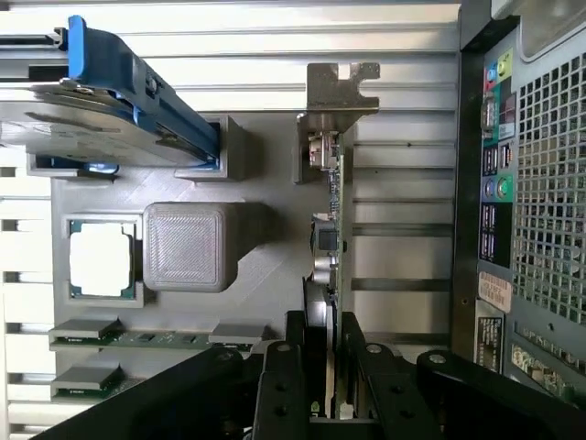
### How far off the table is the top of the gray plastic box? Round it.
approximately 6in

